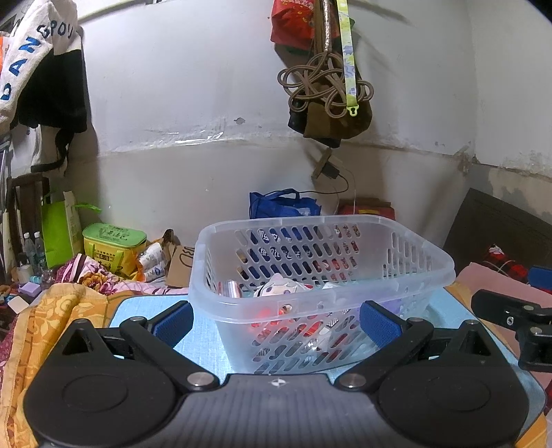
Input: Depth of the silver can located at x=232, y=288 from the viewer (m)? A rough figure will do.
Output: About 0.31 meters.
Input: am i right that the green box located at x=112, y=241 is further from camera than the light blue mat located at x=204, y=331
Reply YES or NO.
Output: YES.
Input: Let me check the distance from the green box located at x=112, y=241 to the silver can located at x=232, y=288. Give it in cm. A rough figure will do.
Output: About 79 centimeters.
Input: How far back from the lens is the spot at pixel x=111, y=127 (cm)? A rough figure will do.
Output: About 81 centimeters.
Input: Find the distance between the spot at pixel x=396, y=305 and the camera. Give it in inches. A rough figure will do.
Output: About 9 inches.
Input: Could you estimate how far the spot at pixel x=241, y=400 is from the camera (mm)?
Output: About 52 millimeters.
